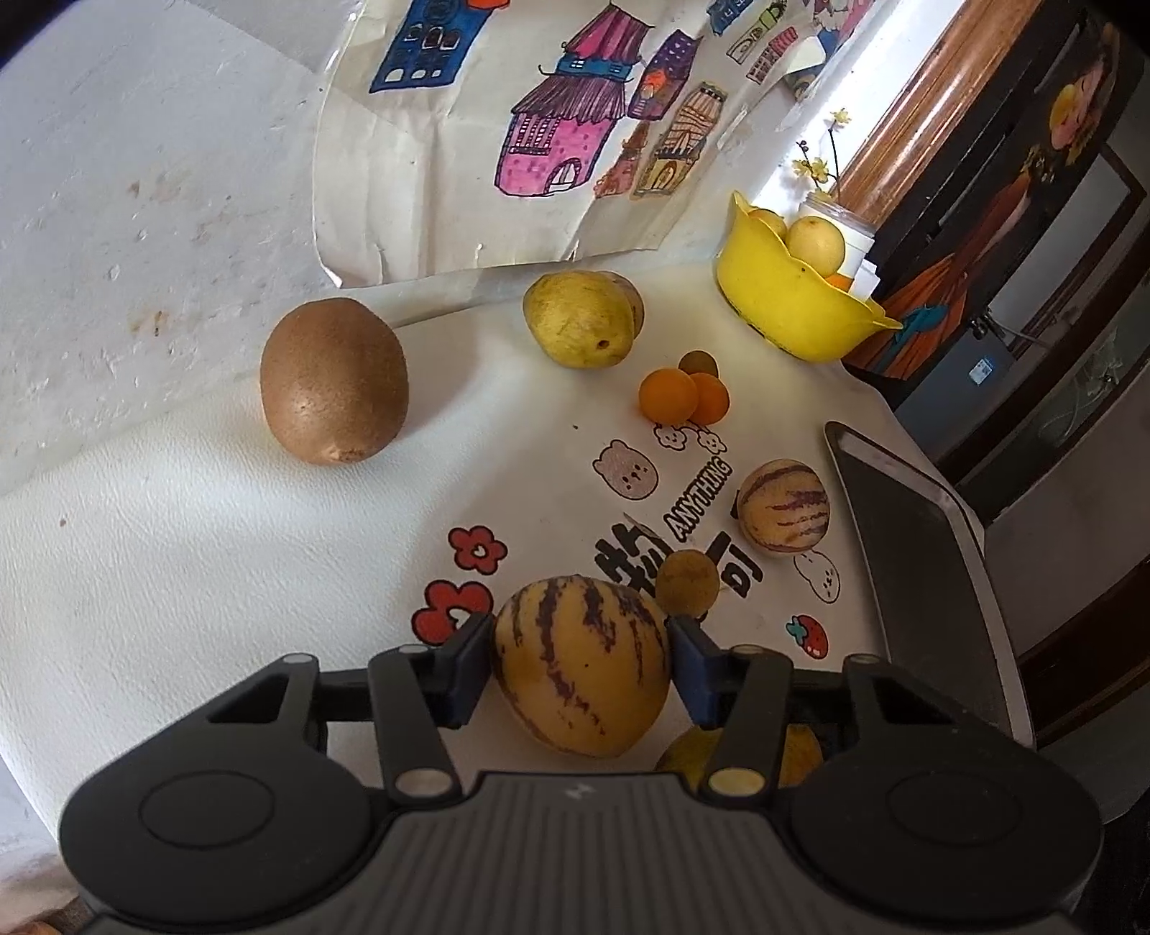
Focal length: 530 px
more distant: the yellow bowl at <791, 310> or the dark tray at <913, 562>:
The yellow bowl
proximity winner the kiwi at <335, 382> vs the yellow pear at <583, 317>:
The kiwi
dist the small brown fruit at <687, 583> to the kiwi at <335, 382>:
15 cm
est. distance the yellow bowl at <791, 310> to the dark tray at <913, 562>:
25 cm
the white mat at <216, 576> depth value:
13 cm
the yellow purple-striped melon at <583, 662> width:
4 cm
